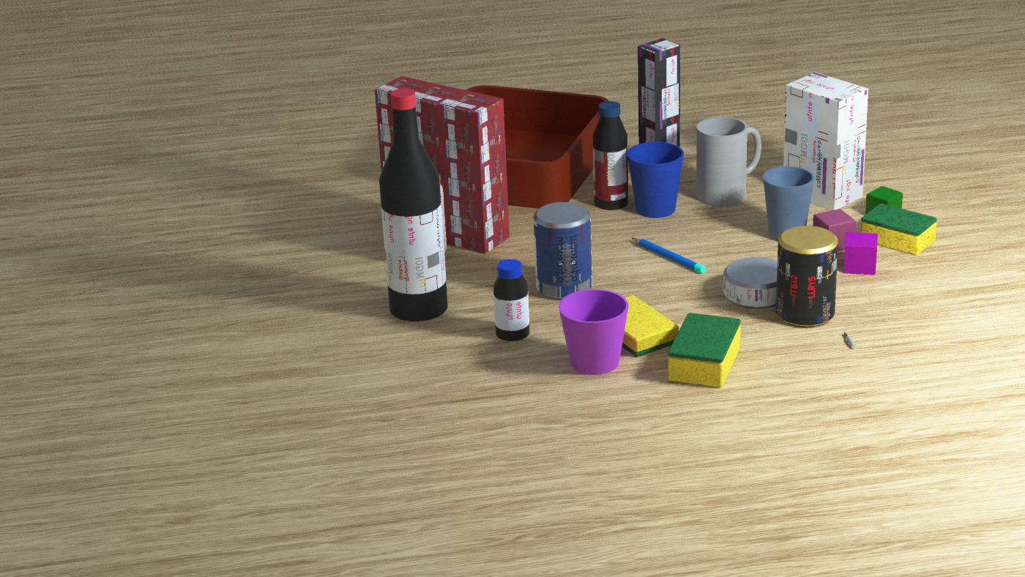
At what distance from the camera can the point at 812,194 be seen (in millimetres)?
2650

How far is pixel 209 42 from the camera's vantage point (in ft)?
10.992

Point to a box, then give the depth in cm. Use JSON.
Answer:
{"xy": [458, 157], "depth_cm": 251.0}

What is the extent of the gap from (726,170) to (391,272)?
0.545 metres

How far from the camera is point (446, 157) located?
252.3 cm

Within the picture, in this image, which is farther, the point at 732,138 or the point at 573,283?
the point at 732,138

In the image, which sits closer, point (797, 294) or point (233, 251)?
point (797, 294)

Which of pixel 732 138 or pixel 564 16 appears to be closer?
pixel 732 138

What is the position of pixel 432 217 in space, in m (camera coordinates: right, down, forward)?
(-0.101, -0.090, 2.339)

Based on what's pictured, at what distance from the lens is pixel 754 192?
2.696 m

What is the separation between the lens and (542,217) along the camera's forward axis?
2398mm

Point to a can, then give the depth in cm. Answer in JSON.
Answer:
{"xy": [806, 276], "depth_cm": 230.2}

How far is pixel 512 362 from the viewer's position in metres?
2.294

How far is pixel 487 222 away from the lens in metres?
2.542

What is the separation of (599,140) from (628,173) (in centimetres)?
16.5

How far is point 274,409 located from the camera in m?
2.217

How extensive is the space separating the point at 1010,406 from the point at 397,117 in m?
0.809

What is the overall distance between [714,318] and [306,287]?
1.851ft

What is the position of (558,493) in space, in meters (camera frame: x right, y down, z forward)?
(0.051, 0.225, 2.036)
